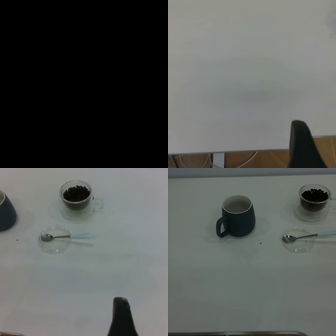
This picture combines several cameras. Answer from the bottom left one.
**Question:** Is the gap between the camera and the spot at pixel column 31, row 212 smaller than 0.93 m? Return a boolean.
**Answer:** True

**Question:** Estimate the camera's range to the blue spoon at column 67, row 236. Report lengths in metres. Use a full sentence.
**Answer:** The blue spoon at column 67, row 236 appears at a camera distance of 0.588 m.

**Question:** distance from camera to the spot at pixel column 152, row 330? Report lengths in metres. Use a full sentence.
**Answer:** The depth of the spot at pixel column 152, row 330 is 0.449 m.

**Question:** The spot at pixel column 7, row 264 — depth? Report lengths in metres. Use a full sentence.
**Answer:** From the lens, the spot at pixel column 7, row 264 is about 0.548 m away.

**Question:** How do the spot at pixel column 102, row 258 and the spot at pixel column 152, row 190 compare, which is closer to the camera? Use a full sentence.
**Answer:** Comparing the spot at pixel column 102, row 258 with the spot at pixel column 152, row 190, the nearer to the camera is the spot at pixel column 102, row 258.

**Question:** How far is the blue spoon at column 67, row 236 away from the spot at pixel column 138, row 291? Report lengths in metres. Use a full sentence.
**Answer:** As the crow flies, the blue spoon at column 67, row 236 to the spot at pixel column 138, row 291 is 0.237 m.

**Question:** Q: distance between the spot at pixel column 160, row 214 and the spot at pixel column 31, row 212? Report lengths in metres. Use a full sentence.
**Answer:** The actual distance between the spot at pixel column 160, row 214 and the spot at pixel column 31, row 212 is close to 0.377 m.

